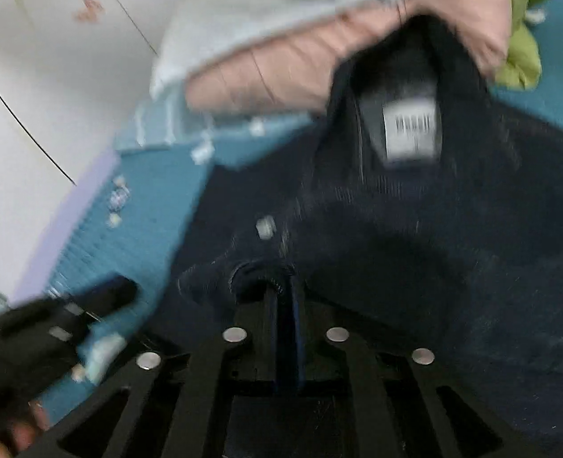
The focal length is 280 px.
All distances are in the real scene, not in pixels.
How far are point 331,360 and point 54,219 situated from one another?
2.170ft

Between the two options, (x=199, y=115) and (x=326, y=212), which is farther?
(x=199, y=115)

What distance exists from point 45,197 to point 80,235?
131 millimetres

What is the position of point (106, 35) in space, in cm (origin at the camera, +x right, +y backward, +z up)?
(-45.5, -47.5, 49.7)

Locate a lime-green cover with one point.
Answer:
(520, 11)

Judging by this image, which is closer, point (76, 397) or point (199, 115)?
point (76, 397)

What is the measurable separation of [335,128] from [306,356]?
227 mm

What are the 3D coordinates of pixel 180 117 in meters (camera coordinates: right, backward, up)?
(-0.200, -0.486, 0.217)

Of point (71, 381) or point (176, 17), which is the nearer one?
point (71, 381)

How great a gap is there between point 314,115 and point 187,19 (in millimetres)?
257

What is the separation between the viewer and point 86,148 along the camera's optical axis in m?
0.516

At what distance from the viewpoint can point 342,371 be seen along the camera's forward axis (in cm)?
6.7

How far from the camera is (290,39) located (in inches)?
10.61

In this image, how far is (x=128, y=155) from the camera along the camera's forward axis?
0.603 metres

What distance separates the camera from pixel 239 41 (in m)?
0.290

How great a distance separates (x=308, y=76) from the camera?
0.287 meters

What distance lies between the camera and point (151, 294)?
0.285m

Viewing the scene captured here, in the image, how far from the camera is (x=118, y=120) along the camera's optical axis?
0.571 metres
